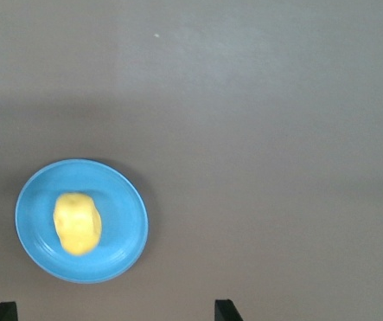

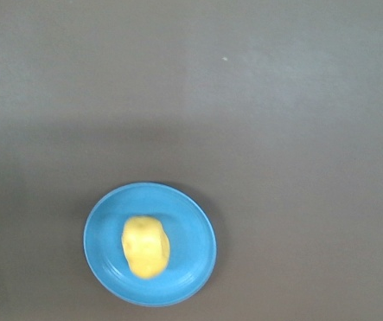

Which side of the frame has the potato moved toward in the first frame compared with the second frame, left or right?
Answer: Left.
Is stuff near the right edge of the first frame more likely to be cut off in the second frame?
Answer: Yes.
